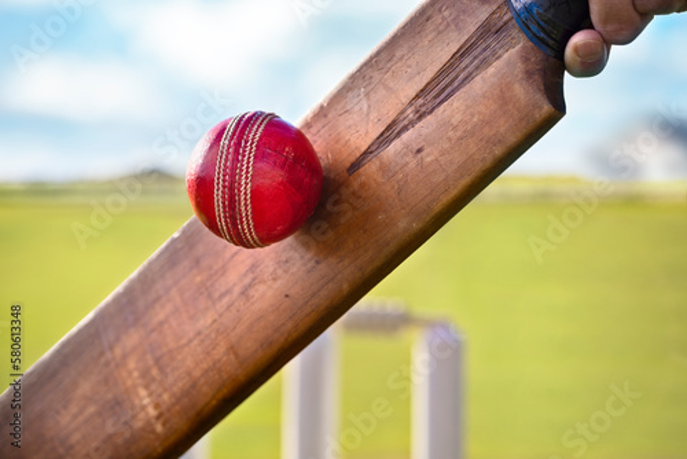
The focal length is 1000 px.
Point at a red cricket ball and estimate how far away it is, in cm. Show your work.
Pixel: (253, 179)
Opposite edges: (194, 209), (313, 150)
Apparent span = √((313 − 194)² + (209 − 150)²) = 133 px
True span ≈ 7.1 cm
Depth = focal length × true span / apparent span = 1000 × 7.1 / 133 = 53.4 cm
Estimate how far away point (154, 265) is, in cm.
60.0
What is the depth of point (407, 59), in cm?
55.4
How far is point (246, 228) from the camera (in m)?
0.528
